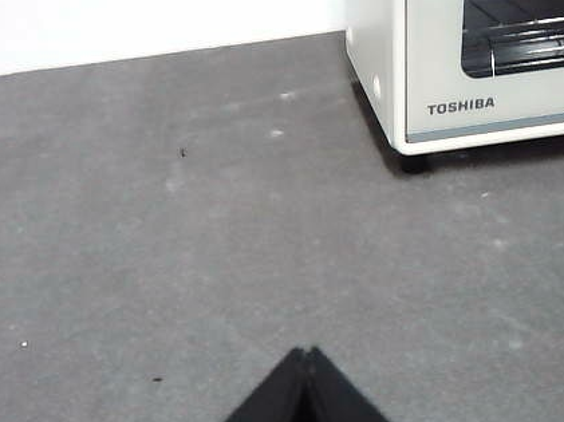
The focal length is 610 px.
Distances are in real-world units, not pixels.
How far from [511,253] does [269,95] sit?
0.990 ft

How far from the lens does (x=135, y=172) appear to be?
466mm

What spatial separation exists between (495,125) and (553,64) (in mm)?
48

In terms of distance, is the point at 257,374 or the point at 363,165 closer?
the point at 257,374

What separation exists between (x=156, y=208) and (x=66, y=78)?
1.056 feet

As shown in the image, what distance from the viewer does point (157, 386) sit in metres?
0.280

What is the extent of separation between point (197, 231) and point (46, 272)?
0.092 meters

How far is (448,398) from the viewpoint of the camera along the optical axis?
25.2cm

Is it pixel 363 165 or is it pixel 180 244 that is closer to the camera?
pixel 180 244

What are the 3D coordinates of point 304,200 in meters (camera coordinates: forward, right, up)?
(0.405, 0.015, 0.007)

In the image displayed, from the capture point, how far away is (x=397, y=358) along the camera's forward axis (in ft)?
0.905

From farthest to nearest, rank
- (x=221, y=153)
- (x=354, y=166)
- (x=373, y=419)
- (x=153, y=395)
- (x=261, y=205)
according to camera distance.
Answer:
(x=221, y=153) > (x=354, y=166) > (x=261, y=205) > (x=153, y=395) > (x=373, y=419)

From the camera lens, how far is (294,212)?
39.3 centimetres

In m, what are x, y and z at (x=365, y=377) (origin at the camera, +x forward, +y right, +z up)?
(0.268, 0.037, -0.075)

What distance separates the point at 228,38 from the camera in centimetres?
69.8

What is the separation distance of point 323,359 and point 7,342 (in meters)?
0.247

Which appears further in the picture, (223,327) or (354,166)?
(354,166)

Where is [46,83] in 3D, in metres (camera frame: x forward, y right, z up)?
(0.660, -0.247, 0.133)

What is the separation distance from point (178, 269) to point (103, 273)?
0.045m

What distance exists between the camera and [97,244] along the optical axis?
0.388 meters

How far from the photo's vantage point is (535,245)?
33.5cm

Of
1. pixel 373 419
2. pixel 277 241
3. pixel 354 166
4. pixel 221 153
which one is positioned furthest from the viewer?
pixel 221 153

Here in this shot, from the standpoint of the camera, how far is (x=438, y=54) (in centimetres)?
35.9
